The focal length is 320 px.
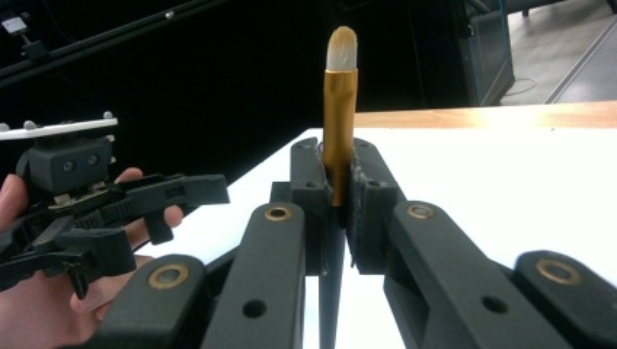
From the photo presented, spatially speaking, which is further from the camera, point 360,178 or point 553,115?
point 553,115

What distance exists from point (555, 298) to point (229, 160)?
1263 mm

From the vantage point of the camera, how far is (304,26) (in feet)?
4.584

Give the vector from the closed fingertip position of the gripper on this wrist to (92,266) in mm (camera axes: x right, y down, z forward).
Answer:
(-116, 40, 44)

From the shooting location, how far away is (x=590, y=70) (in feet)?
5.732

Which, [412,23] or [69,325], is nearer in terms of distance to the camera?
[69,325]

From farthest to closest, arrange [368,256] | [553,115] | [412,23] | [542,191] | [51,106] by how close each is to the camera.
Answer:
[412,23] > [51,106] > [553,115] > [542,191] > [368,256]

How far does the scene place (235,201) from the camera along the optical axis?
46.7cm

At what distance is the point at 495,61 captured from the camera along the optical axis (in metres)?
1.705

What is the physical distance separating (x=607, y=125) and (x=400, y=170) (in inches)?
8.21

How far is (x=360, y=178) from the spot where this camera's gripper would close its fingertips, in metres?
0.026

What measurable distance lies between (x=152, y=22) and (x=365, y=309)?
1128 mm

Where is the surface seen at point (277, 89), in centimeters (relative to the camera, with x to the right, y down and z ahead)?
(-13.3, -36.6, 136.3)

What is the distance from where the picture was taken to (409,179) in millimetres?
347

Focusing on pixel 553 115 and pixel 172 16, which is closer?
pixel 553 115

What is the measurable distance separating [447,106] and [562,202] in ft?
4.274

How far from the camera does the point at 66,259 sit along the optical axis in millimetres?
158

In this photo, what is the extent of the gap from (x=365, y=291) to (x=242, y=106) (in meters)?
1.133

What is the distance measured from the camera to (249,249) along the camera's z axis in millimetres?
61

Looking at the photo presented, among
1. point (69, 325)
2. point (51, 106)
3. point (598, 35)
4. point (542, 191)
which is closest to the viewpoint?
point (69, 325)

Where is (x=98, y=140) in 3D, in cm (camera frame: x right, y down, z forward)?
(-16.1, -2.6, 24.1)

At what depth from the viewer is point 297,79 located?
4.645ft

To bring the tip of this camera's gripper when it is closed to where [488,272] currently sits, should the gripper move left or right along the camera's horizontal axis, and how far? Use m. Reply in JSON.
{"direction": "right", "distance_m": 0.022}

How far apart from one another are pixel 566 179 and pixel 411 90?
1.192 meters

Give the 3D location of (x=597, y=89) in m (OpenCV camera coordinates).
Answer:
(1.442, -0.424, 1.568)

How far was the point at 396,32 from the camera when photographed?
1.268m

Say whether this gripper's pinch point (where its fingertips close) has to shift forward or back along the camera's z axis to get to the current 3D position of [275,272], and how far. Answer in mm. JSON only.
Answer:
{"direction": "back", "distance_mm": 57}
